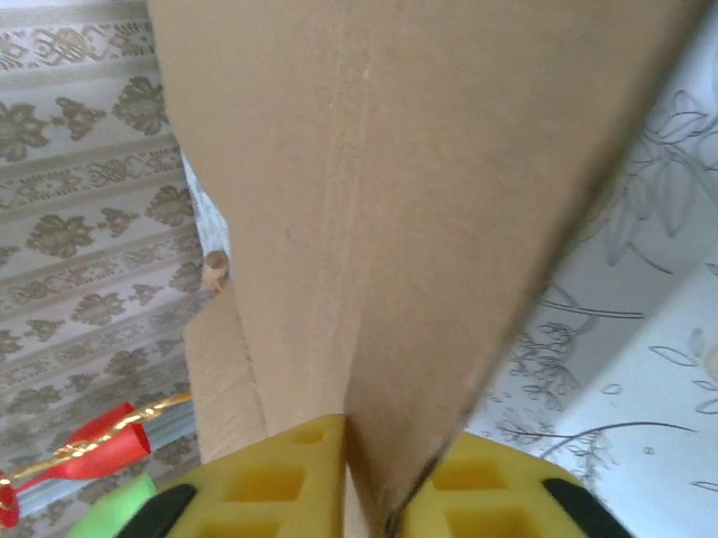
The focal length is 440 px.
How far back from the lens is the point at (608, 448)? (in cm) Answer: approx. 14 centimeters
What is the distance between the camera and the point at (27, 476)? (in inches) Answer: approx. 20 inches
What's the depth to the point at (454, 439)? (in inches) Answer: approx. 3 inches
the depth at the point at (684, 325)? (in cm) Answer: approx. 11 centimeters
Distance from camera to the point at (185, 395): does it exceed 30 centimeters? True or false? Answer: true
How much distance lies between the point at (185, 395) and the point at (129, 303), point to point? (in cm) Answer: approx. 21 centimeters
